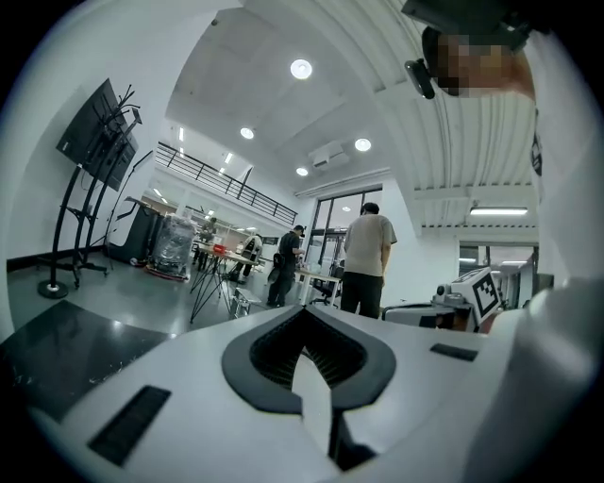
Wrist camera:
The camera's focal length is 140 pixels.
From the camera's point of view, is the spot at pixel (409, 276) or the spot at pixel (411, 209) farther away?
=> The spot at pixel (409, 276)
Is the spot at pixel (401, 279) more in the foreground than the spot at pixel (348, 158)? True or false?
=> True
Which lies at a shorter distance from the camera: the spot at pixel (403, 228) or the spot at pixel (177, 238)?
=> The spot at pixel (177, 238)
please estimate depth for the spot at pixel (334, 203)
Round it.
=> 7.4 metres
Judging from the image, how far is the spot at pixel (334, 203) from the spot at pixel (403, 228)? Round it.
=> 3.9 metres
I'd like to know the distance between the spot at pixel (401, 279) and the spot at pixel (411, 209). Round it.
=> 2.6 metres
